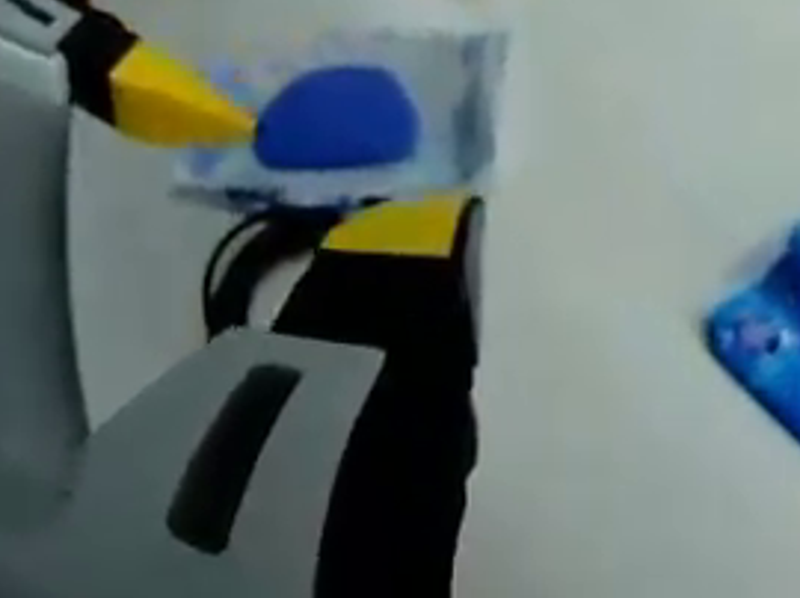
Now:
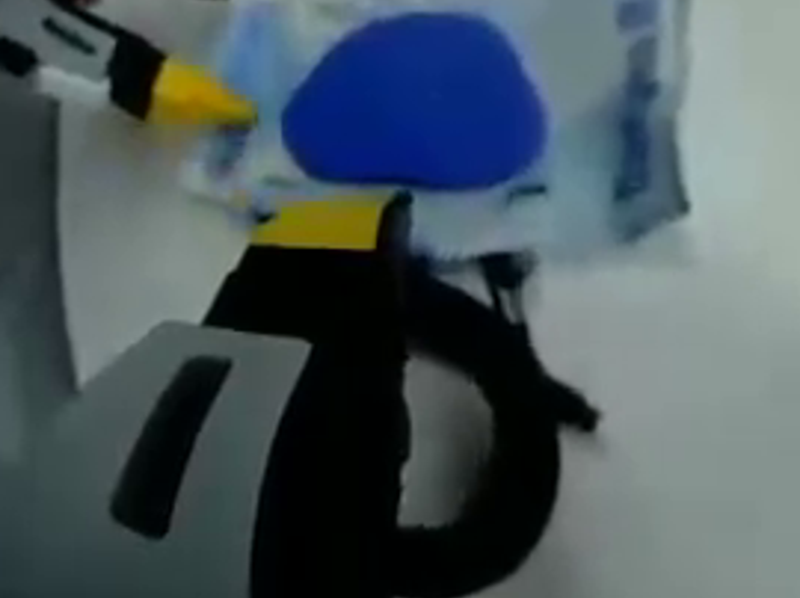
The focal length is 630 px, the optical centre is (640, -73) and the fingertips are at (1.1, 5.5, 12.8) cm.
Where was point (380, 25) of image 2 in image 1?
[318, 72]
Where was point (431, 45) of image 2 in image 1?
[351, 86]
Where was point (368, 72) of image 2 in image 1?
[309, 100]
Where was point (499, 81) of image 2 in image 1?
[390, 105]
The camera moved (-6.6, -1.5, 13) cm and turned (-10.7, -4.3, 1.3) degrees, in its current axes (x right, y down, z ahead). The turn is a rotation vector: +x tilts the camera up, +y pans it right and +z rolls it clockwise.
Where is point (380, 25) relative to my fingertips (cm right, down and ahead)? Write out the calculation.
In image 1: (318, 72)
Lens distortion: too large to triangulate
Depth ≈ 24.6 cm
Right of the camera ≈ -10.9 cm
Down from the camera ≈ 4.1 cm
Offset = (right, down, depth) - fingertips = (-10.9, 4.1, 24.6) - (1.1, 5.5, 12.8) = (-12.0, -1.4, 11.8) cm
Between the fingers? no
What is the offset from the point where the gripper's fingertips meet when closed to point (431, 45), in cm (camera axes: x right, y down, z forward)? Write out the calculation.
In image 1: (351, 86)
Lens distortion: too large to triangulate
Depth ≈ 23.2 cm
Right of the camera ≈ -8.1 cm
Down from the camera ≈ 4.6 cm
Offset = (right, down, depth) - fingertips = (-8.1, 4.6, 23.2) - (1.1, 5.5, 12.8) = (-9.2, -0.9, 10.4) cm
Between the fingers? no
